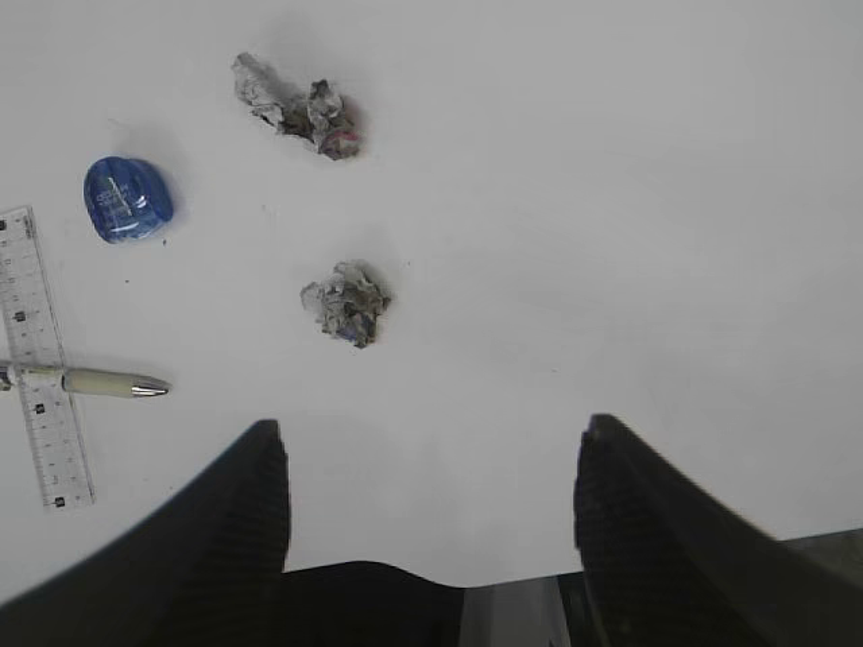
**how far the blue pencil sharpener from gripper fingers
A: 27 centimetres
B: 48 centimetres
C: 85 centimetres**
A

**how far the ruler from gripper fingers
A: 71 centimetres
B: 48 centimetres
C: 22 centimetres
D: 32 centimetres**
D

